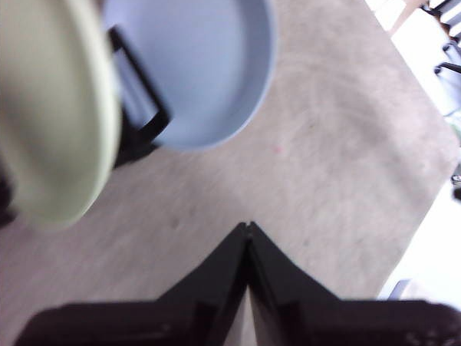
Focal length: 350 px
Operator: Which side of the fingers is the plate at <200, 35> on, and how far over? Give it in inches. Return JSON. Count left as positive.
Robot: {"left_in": 1.9}
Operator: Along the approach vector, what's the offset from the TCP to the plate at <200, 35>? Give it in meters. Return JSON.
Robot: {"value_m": 0.270}
